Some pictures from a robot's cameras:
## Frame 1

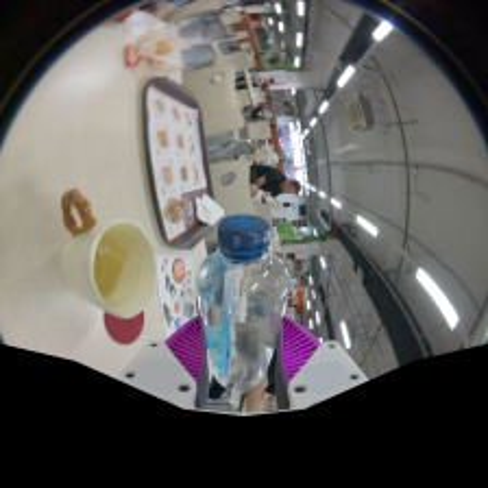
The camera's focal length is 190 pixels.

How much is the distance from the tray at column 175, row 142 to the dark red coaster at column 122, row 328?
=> I'd say 1.3 feet.
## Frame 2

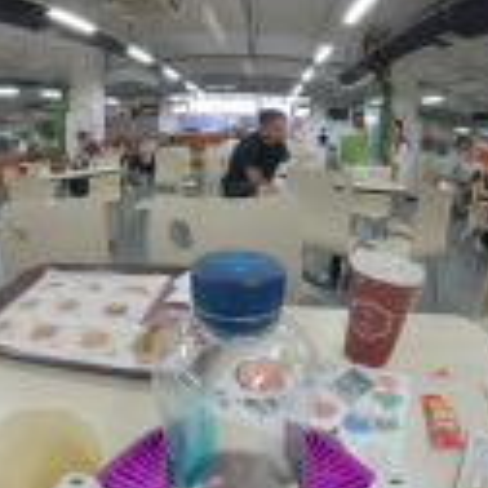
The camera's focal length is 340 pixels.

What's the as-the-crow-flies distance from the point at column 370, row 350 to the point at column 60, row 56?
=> Looks like 23.0 feet.
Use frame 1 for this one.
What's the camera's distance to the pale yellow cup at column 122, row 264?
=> Looks like 0.6 feet.
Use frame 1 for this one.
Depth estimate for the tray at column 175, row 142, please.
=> Estimated at 1.3 feet.
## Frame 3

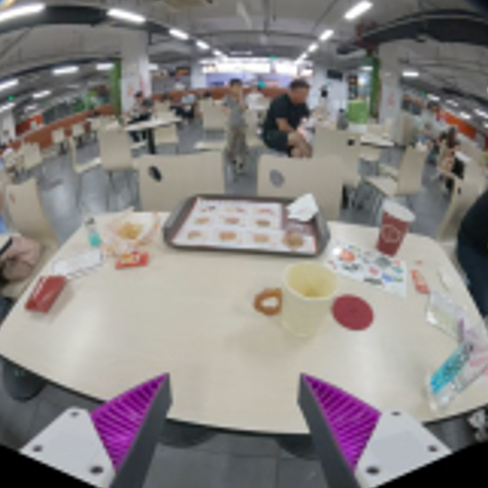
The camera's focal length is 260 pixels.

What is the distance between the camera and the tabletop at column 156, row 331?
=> Looks like 1.4 feet.
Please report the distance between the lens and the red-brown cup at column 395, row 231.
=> Depth: 2.0 feet.
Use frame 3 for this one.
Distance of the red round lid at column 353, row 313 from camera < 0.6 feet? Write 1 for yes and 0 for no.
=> 0
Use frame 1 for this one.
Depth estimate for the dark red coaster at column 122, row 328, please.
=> Close to 0.8 feet.
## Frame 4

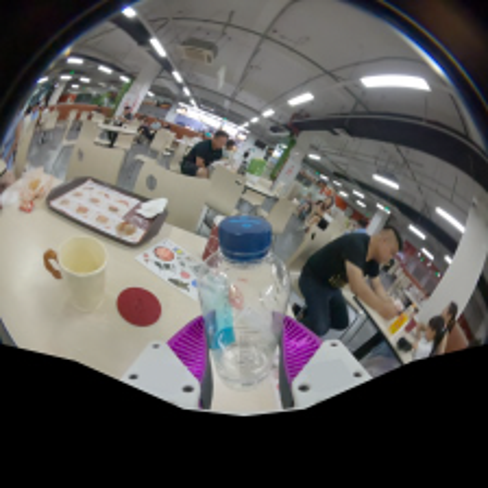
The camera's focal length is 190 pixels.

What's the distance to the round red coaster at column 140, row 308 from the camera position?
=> The round red coaster at column 140, row 308 sits about 1.0 feet away.
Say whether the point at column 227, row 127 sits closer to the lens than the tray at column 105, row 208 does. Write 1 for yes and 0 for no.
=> 0
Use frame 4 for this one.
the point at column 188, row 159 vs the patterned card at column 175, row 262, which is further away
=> The point at column 188, row 159 is further away.
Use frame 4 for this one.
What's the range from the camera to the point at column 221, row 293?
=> 0.3 feet.
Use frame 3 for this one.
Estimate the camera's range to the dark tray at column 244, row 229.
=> I'd estimate 2.3 feet.
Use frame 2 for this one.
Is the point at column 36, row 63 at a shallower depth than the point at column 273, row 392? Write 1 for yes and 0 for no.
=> 0
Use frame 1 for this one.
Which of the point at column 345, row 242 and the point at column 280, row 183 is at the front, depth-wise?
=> The point at column 280, row 183 is closest.
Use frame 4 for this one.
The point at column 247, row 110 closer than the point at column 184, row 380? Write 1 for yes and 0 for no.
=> 0
